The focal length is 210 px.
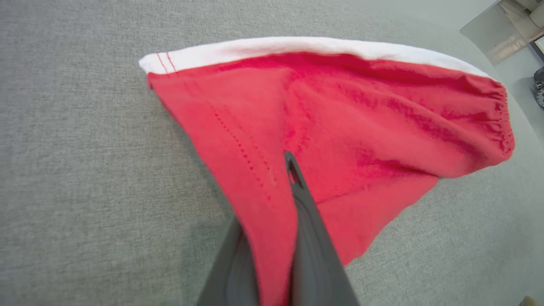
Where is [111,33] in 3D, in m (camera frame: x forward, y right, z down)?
(0.145, -0.115, -0.081)

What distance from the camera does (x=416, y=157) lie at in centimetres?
16.4

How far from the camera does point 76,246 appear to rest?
98 millimetres

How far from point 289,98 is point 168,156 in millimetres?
87

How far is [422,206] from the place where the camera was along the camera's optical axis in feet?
0.605

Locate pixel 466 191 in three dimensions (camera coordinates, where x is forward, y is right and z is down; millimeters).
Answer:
(217, 211, 49)

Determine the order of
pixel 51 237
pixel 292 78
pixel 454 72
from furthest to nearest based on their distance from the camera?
pixel 454 72, pixel 292 78, pixel 51 237

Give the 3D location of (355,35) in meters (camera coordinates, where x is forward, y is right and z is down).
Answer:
(0.252, 0.103, -0.135)

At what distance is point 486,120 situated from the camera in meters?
0.188

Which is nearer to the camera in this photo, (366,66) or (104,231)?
(104,231)

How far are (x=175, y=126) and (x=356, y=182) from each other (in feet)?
0.424

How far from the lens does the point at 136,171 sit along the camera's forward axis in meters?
0.118

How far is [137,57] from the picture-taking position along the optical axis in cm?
14.4

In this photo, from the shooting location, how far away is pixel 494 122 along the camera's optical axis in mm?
187

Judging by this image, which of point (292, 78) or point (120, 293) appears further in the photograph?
point (292, 78)

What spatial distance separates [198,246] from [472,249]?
260 millimetres

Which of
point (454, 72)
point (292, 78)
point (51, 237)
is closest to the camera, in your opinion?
point (51, 237)

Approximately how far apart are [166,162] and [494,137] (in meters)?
0.283

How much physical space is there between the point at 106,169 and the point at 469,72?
0.976ft

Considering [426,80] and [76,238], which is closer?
[76,238]

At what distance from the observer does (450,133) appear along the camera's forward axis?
0.580 feet

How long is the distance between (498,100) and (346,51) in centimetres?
16.5

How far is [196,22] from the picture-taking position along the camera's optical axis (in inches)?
6.87
